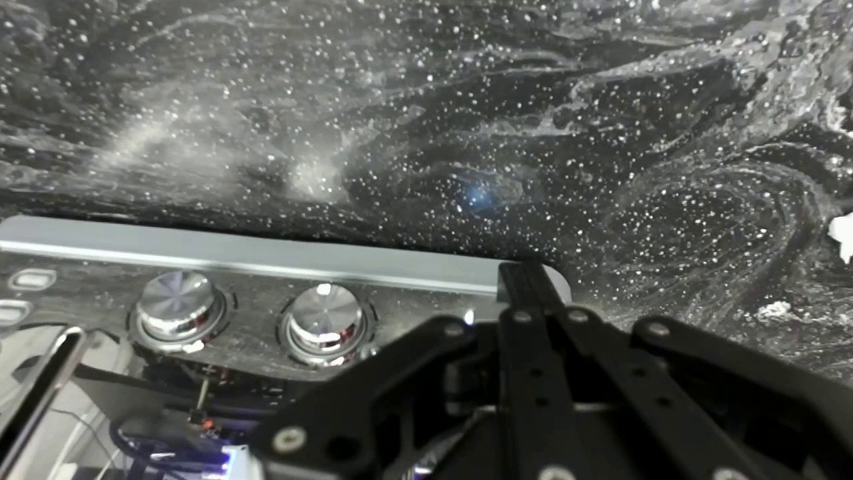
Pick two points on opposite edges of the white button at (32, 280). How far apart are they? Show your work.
Physical size ≈ 1.7 cm
Edge pixels: (10, 280), (55, 280)
Size in pixels = 55 - 10 = 45 px
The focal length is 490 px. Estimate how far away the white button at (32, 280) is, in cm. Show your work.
Distance = focal length · physical size / size in pixels = 490 · 1.7 / 45 = 18.5 cm
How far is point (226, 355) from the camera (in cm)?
18.6
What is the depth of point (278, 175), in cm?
21.4
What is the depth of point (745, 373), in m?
0.103
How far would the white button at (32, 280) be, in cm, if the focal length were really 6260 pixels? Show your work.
Distance = focal length · physical size / size in pixels = 6260 · 1.7 / 45 = 236.5 cm
